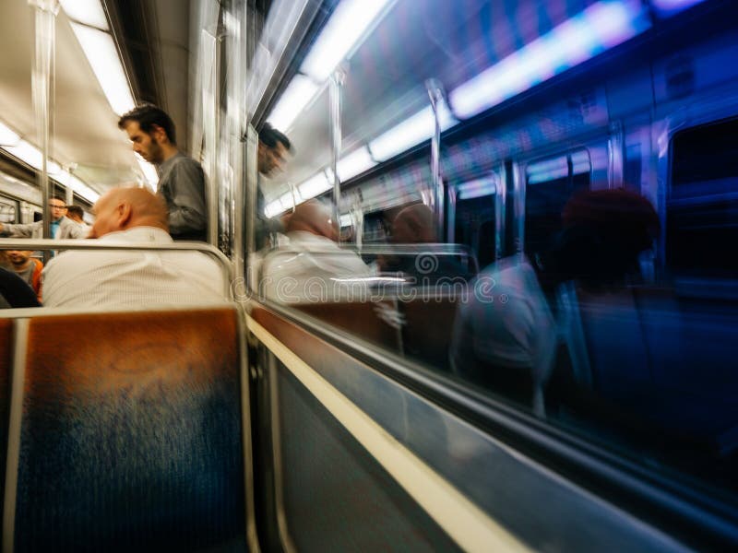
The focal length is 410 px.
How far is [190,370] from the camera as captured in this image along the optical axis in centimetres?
135

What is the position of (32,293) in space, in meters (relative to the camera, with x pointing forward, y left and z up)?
(1.56, 1.29, -0.07)

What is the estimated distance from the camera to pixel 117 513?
1.21m

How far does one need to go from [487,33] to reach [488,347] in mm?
2020

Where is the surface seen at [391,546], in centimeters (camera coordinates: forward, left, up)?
(64, -4, -42)

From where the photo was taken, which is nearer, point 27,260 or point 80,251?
point 80,251

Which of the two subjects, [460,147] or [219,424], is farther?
[460,147]

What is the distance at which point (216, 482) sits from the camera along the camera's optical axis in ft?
4.41

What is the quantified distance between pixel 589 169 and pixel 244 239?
5.47 ft

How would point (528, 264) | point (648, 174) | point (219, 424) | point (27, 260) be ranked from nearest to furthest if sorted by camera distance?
point (528, 264) < point (219, 424) < point (648, 174) < point (27, 260)

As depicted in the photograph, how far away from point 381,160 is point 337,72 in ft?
3.34

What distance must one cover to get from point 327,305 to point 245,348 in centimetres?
34

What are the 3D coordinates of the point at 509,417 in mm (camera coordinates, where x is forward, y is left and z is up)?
(424, -146, -146)

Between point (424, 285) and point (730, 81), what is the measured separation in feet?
4.72

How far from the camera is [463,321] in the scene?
4.15 feet

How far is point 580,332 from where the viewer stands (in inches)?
44.7

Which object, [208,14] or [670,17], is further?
[208,14]

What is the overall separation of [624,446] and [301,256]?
166cm

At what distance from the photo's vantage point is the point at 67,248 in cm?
133

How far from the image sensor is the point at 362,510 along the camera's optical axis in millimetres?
736

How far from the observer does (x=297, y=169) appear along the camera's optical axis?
404 centimetres

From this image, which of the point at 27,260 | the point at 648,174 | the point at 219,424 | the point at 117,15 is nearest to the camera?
the point at 219,424

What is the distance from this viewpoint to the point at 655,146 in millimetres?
1778
